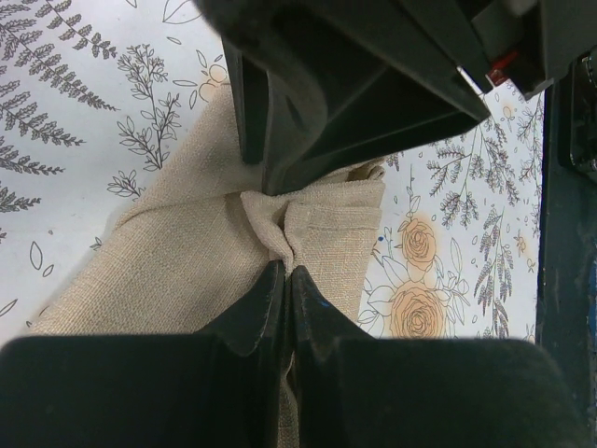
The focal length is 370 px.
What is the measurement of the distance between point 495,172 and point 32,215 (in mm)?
259

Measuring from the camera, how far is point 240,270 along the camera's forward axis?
145mm

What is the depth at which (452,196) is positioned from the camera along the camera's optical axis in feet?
0.726

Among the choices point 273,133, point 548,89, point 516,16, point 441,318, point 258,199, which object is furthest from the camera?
point 548,89

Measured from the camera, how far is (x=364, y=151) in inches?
4.83

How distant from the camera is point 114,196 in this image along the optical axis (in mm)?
134

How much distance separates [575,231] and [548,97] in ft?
0.365

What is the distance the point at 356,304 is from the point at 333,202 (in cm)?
4.9

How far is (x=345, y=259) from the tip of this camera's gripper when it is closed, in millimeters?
29

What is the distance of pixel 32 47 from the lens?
12.8 centimetres

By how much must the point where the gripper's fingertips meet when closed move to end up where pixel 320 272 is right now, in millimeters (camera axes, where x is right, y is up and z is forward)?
(14, -1, 7)

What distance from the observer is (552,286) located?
25.9 centimetres

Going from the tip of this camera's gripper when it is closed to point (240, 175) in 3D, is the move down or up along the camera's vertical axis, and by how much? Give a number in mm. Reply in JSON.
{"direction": "up", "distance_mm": 38}

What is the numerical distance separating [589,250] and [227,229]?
30.2 centimetres

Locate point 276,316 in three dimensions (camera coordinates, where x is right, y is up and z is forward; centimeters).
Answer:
(-0.4, -2.2, 9.0)

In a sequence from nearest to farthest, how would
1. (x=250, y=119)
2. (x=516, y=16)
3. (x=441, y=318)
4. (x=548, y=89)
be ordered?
(x=516, y=16) → (x=250, y=119) → (x=441, y=318) → (x=548, y=89)

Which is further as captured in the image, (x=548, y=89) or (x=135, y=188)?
(x=548, y=89)

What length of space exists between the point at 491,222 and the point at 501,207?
1.6 cm

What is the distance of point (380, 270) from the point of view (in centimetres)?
18.7

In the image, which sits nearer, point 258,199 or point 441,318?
point 258,199

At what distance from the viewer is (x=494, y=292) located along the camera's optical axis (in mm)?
227

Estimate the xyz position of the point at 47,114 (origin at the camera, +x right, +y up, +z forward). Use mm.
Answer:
(-86, 40, 128)

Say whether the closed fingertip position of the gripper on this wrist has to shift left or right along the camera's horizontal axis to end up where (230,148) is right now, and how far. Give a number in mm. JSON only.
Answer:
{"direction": "left", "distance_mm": 23}

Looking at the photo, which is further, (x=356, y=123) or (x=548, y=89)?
(x=548, y=89)

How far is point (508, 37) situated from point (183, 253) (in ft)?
0.373

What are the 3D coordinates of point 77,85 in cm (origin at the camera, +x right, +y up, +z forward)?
(-7.9, 5.2, 13.3)

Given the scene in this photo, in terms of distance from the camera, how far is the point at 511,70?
0.287 ft
